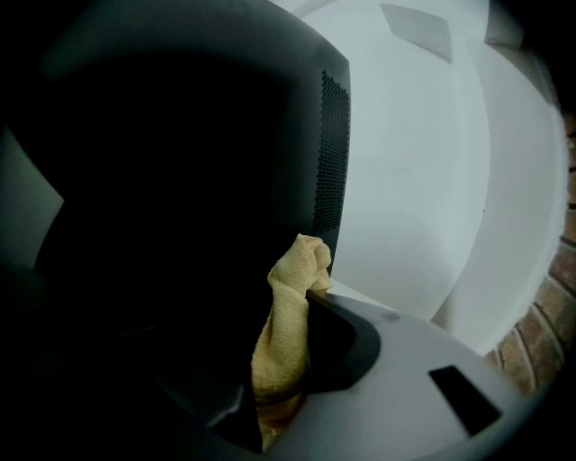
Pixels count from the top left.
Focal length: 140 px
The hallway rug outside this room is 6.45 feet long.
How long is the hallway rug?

6.45 feet

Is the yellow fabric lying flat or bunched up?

The yellow fabric is bunched up.

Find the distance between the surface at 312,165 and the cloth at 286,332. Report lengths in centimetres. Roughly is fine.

approx. 15 cm

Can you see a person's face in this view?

No, there is no face in view.

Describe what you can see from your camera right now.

A dark gripper body with a mesh-like patch fills much of the left side, and a crumpled piece of yellow fabric sits near the lower middle. Behind it are smooth white surfaces, and a brick-patterned surface shows along the right edge.

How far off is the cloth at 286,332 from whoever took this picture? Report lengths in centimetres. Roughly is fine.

approx. 8 cm

